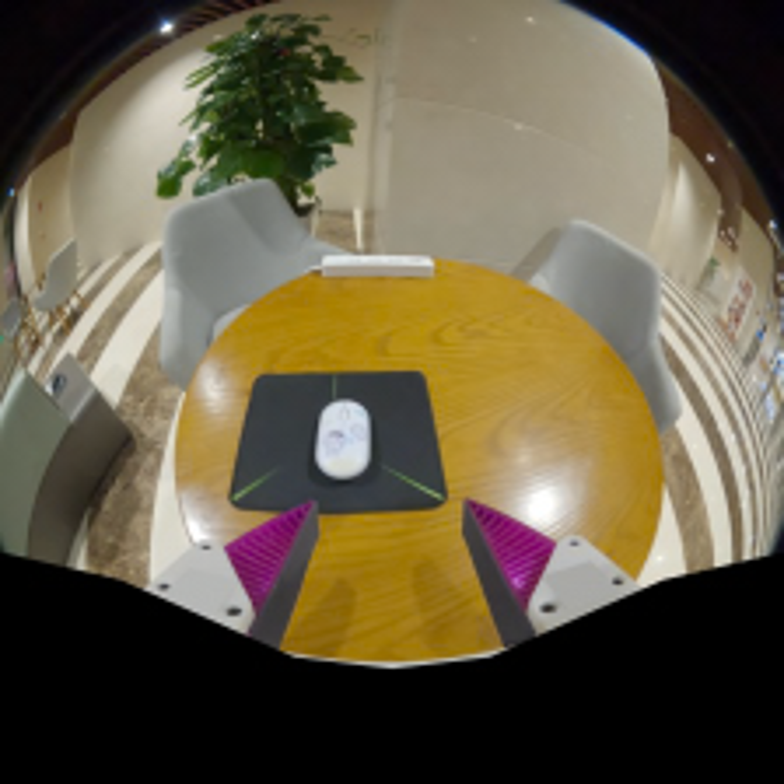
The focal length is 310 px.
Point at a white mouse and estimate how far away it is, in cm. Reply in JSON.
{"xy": [344, 425], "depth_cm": 34.8}
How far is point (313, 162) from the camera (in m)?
1.03
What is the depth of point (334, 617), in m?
0.23
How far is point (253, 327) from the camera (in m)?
0.49
